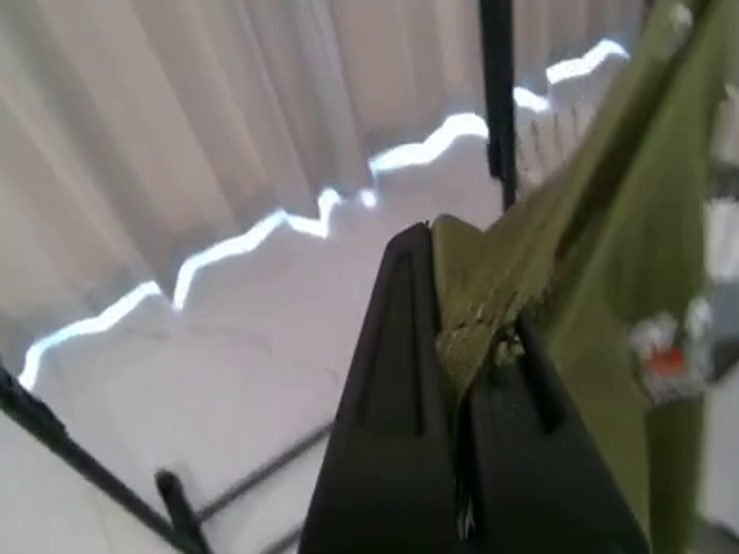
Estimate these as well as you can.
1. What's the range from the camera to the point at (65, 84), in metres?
1.199 metres, roughly.
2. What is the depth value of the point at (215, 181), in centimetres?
Depth: 150.3 centimetres.
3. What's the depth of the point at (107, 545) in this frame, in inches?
Estimated at 45.9 inches.
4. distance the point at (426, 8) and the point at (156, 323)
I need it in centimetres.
roughly 103.0 centimetres
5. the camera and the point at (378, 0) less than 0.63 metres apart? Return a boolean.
false
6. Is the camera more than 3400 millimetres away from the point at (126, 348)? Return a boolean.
false
